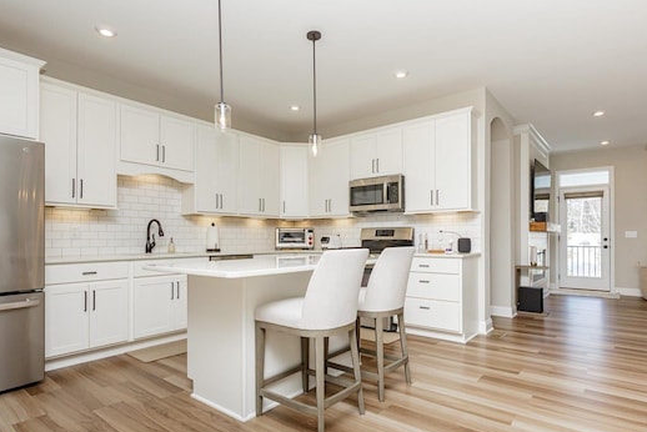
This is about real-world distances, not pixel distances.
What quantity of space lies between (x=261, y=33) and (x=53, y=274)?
259 centimetres

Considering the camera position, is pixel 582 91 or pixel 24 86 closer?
pixel 24 86

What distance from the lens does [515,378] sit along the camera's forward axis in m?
2.76

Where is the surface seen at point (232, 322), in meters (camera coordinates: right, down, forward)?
(-0.55, 0.65, 2.18)

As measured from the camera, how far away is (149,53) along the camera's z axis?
3.39 m

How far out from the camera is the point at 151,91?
4.26 metres

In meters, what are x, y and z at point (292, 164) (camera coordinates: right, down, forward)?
(-0.46, -0.75, 5.41)

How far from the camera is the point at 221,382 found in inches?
87.6

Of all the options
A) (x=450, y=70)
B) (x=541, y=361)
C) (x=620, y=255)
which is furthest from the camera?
(x=620, y=255)

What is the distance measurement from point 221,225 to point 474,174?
125 inches

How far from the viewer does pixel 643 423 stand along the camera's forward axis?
2081 millimetres

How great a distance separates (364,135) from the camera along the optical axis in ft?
15.9

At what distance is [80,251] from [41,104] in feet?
4.51

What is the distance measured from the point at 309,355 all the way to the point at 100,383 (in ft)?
5.22

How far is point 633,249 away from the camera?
275 inches

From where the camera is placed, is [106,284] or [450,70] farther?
[450,70]

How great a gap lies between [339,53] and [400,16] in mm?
705

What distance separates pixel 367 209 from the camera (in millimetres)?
4667

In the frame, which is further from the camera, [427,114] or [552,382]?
[427,114]

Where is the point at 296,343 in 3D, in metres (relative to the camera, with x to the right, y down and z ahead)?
(-0.18, 0.87, 2.43)

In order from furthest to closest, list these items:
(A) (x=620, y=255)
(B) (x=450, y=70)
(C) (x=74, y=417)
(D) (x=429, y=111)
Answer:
(A) (x=620, y=255) > (D) (x=429, y=111) > (B) (x=450, y=70) > (C) (x=74, y=417)

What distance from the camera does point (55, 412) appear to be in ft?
7.11

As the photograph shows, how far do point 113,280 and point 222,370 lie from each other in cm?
167
